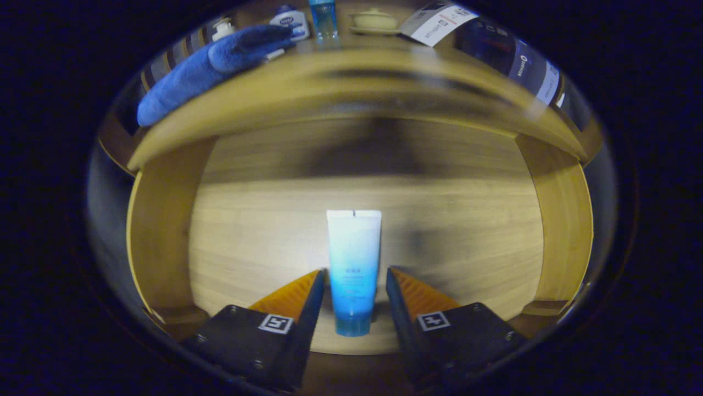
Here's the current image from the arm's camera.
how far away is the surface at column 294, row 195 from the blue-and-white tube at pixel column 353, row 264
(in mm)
A string stretched from the blue-and-white tube at pixel column 353, row 264 to the surface at column 294, row 195 would measure 103mm.
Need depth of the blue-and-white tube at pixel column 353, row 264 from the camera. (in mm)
In camera coordinates, the blue-and-white tube at pixel column 353, row 264 has a depth of 137mm.
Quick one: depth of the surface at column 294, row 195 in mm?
From where the picture was taken, the surface at column 294, row 195 is about 185mm away.
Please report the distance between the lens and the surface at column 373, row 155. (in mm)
The distance from the camera to the surface at column 373, row 155 is 198mm.
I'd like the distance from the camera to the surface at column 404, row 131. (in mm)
The range from the camera to the surface at column 404, row 131 is 211mm.
